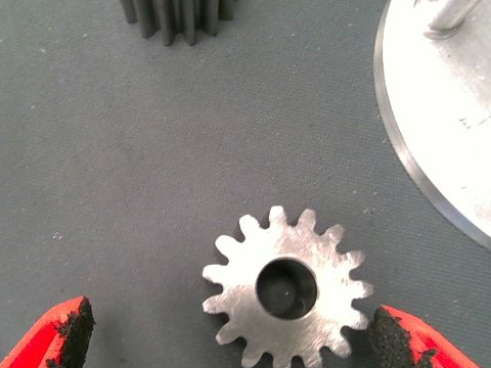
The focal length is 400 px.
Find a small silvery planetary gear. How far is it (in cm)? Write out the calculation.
Location: (287, 337)
Edge pixels: (220, 293), (370, 293)
Apparent span = 370 − 220 = 150 px
Actual span ≈ 3.9 cm
Distance from the camera = focal length × actual span ÷ apparent span = 400 × 3.9 ÷ 150 = 10.4 cm
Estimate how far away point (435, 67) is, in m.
0.126
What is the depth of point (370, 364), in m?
0.118
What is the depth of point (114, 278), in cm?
12.4
